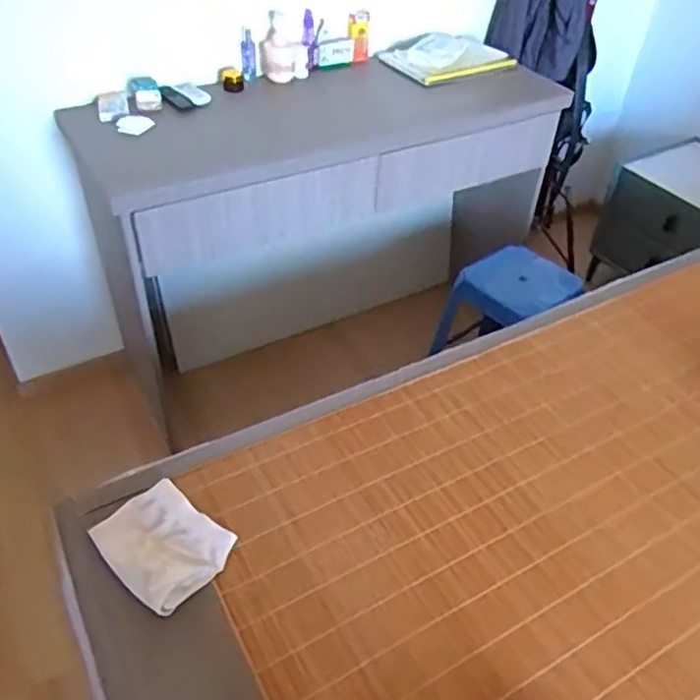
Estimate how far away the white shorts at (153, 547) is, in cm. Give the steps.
Endpoints: (122, 584), (206, 514)
Real size ≈ 15.5 cm
Apparent size = √((206 − 122)² + (584 − 514)²) = 109 px
Focal length ≈ 660 px
Distance = focal length × real size / apparent size = 660 × 15.5 / 109 = 93.9 cm
